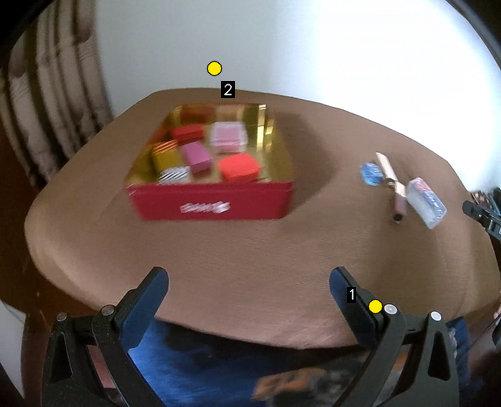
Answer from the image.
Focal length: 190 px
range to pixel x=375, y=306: 62 millimeters.
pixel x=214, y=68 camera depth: 482 millimeters.
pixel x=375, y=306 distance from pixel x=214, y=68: 680 millimeters.
